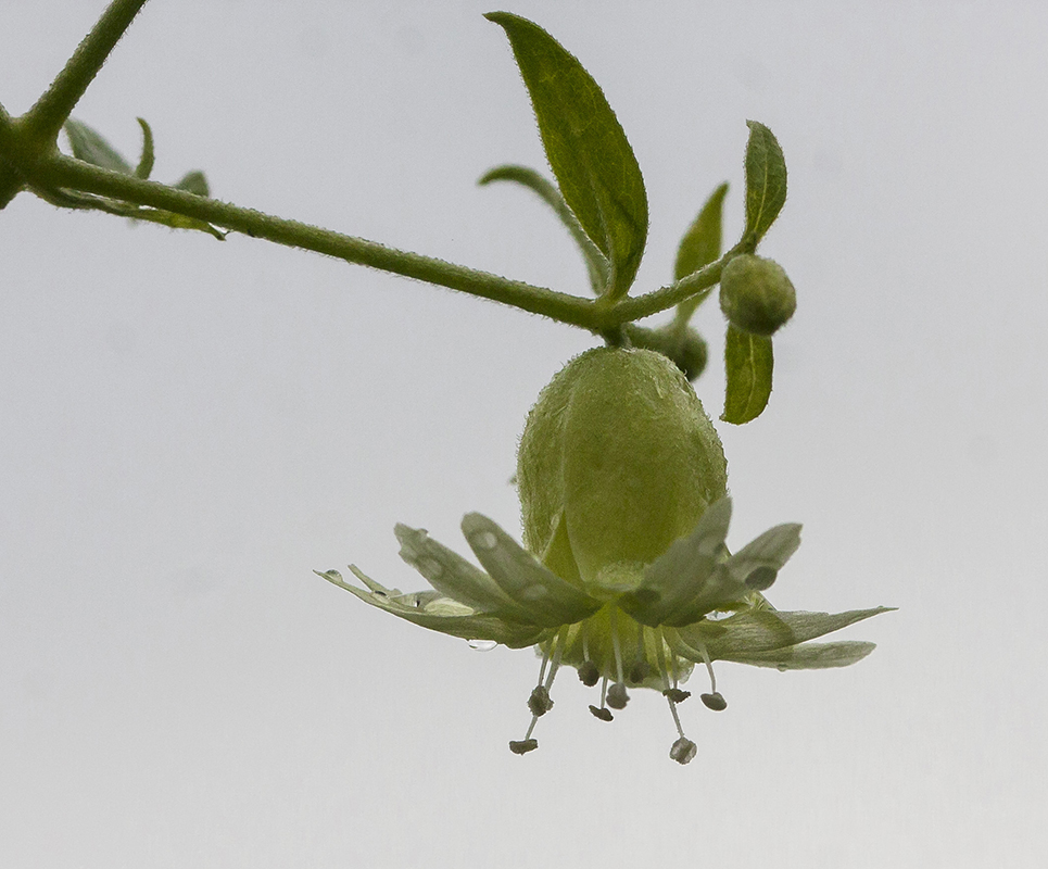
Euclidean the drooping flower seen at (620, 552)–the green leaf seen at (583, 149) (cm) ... 1.8
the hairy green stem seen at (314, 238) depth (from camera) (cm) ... 7.7
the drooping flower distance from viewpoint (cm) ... 8.2
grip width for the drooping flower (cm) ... 2.2
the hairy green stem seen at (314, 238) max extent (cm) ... 2.4
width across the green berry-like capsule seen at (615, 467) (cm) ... 0.9
